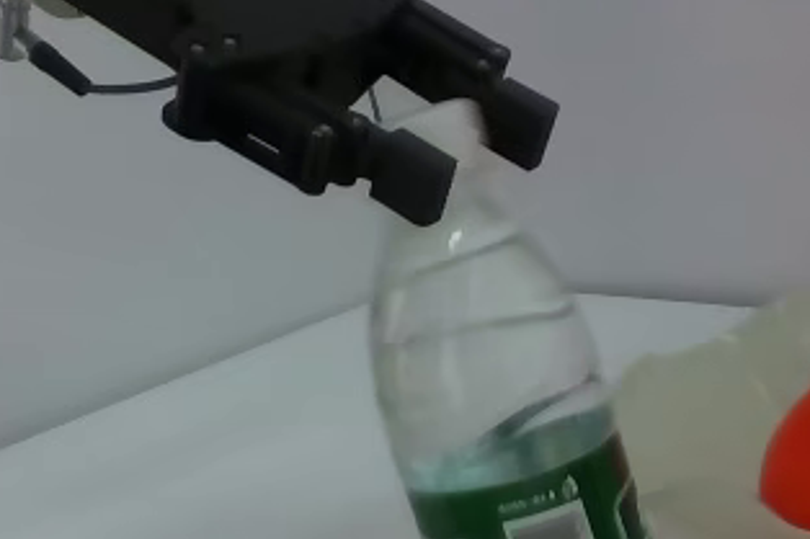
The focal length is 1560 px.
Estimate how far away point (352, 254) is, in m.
1.049
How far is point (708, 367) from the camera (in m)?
0.567
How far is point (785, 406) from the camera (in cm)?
56.0
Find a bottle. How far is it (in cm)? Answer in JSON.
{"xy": [504, 437], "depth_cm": 40.3}
